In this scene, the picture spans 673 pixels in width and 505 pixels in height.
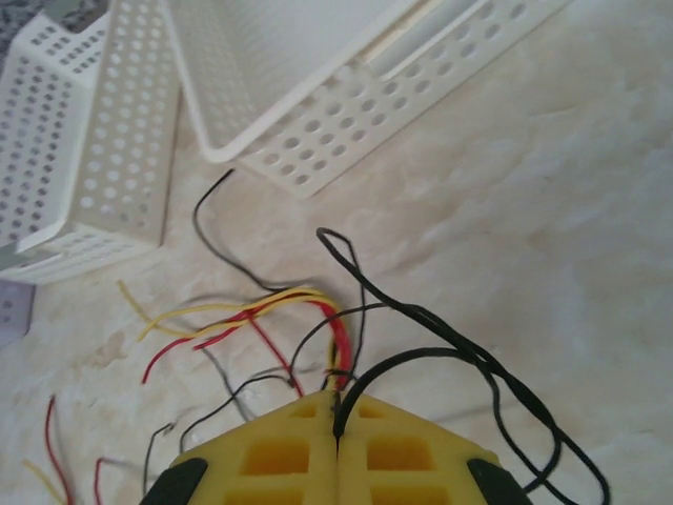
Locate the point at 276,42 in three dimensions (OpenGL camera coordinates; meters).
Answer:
(-0.051, 0.180, -0.346)

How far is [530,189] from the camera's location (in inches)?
8.19

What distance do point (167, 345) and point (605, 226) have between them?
285 millimetres

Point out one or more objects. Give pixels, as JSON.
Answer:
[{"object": "black cable", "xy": [422, 352]}]

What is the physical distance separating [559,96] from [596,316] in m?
0.115

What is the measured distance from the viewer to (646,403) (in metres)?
0.161

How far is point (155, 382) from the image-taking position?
30.8 cm

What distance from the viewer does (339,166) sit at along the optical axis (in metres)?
0.261

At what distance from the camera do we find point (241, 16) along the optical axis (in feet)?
1.259

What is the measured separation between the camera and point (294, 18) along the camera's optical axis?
1.121 ft

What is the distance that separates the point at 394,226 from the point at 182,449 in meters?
0.205

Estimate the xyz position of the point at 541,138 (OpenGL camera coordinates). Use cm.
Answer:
(10.6, 6.1, -21.3)

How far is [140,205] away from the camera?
0.337 meters

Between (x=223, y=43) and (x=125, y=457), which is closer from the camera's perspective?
(x=125, y=457)

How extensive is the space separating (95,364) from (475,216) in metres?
0.332

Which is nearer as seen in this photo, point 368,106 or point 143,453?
point 368,106

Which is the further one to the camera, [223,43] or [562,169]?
[223,43]

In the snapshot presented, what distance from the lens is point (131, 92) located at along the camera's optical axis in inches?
13.68
